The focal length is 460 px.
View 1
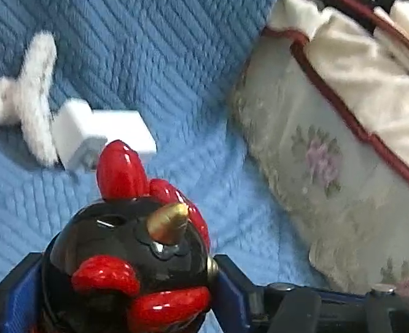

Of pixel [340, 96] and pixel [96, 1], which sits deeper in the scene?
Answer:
Looks like pixel [340, 96].
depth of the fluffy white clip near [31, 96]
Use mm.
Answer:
Looks like 356 mm.
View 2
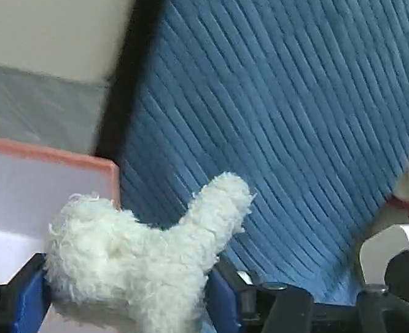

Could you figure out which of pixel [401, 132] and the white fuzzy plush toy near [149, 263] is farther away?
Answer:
Pixel [401, 132] is the farther one.
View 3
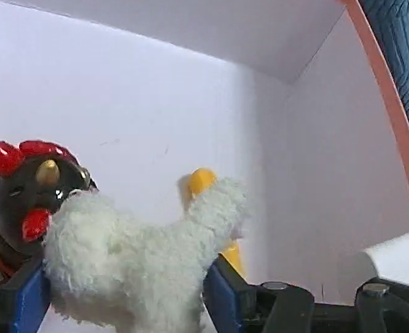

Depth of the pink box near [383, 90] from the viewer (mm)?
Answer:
The depth is 327 mm.
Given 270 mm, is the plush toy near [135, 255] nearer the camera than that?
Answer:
yes
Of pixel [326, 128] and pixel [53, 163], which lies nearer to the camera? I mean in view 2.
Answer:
Pixel [53, 163], by the look of it.
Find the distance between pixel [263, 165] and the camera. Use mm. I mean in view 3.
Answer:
Around 391 mm.
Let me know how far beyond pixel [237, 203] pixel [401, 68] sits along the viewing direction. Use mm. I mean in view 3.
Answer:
288 mm behind.
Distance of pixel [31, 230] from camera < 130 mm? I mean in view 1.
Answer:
no
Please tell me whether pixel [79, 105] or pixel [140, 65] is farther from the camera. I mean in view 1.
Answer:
Pixel [140, 65] is the more distant one.
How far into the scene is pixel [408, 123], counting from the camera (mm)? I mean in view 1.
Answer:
Close to 409 mm.
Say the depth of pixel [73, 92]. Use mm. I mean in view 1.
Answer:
The camera is 423 mm from pixel [73, 92].
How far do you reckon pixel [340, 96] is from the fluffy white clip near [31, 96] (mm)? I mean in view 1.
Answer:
About 293 mm apart.
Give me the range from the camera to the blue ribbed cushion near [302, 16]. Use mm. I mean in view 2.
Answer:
Roughly 417 mm from the viewpoint.
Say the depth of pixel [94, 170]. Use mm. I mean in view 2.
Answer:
430 mm from the camera.
